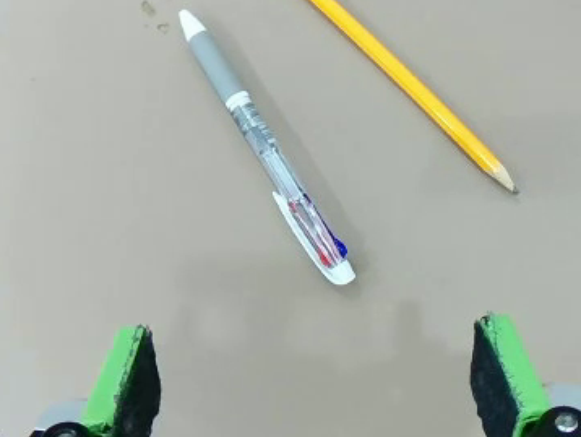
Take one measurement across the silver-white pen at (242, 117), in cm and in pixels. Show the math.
Physical span: about 14.2 cm
Edges: (178, 16), (347, 283)
Apparent span = sqrt((347 - 178)^2 + (283 - 16)^2) = 316 px
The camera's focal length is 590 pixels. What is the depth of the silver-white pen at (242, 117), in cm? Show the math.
Distance = focal length * physical span / apparent span = 590 * 14.2 / 316 = 26.5 cm
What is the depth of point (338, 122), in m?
0.25
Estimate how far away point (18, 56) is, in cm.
27.9
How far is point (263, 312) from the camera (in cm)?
24.5
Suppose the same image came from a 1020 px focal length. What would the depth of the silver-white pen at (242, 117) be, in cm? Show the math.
Distance = focal length * physical span / apparent span = 1020 * 14.2 / 316 = 45.8 cm
